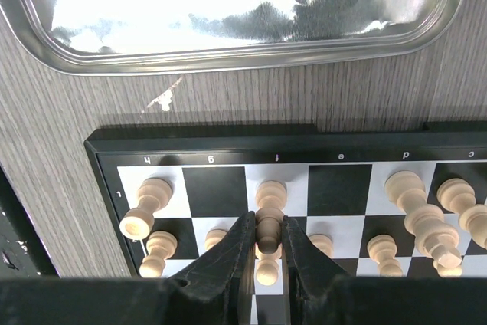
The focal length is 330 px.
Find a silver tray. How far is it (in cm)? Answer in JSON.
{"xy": [90, 36], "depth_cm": 14.6}
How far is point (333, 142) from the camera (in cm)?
15.9
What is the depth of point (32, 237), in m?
0.215
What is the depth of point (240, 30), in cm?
14.5
